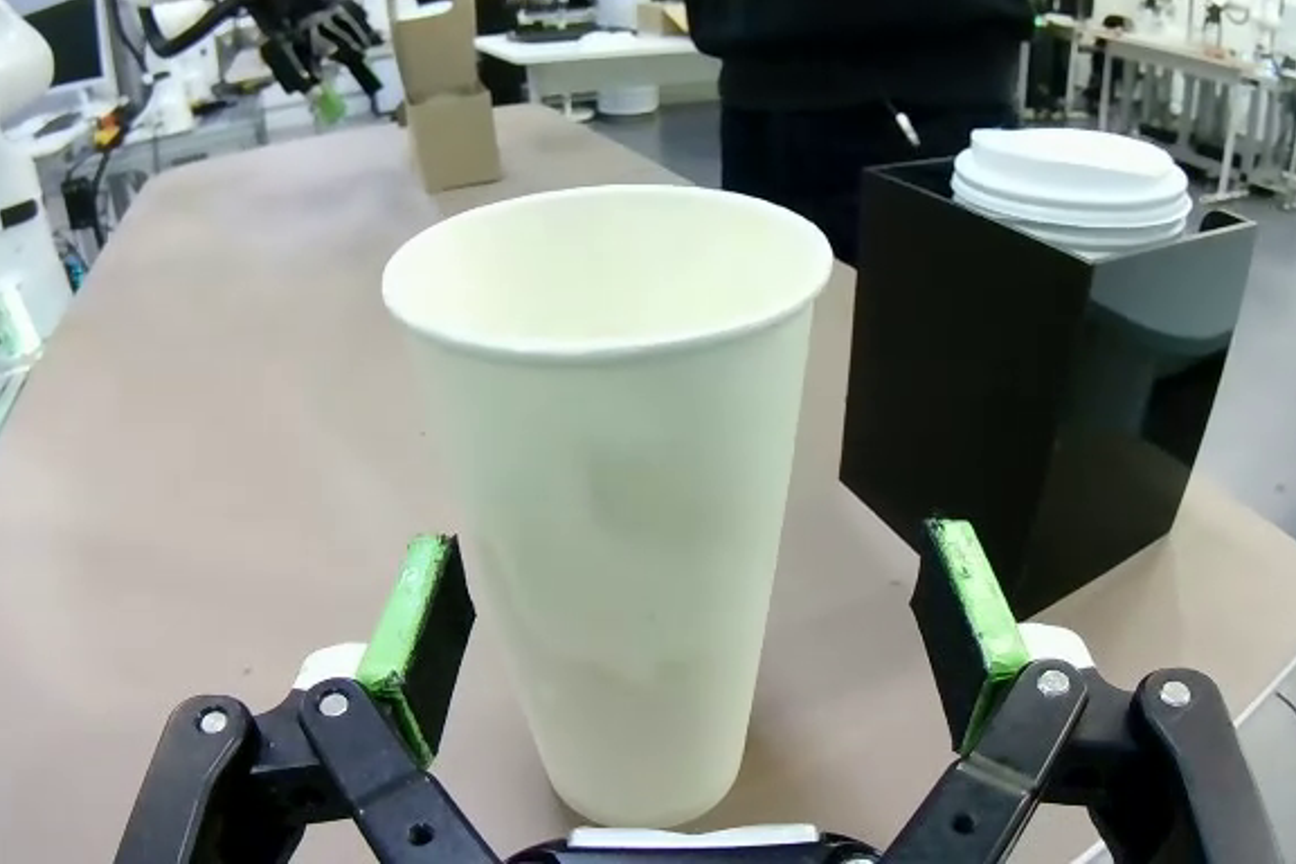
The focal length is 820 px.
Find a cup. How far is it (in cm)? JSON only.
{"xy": [617, 462], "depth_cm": 13.3}
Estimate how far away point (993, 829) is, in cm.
6.8
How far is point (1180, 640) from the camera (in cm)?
25.2
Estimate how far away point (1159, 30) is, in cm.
416.9
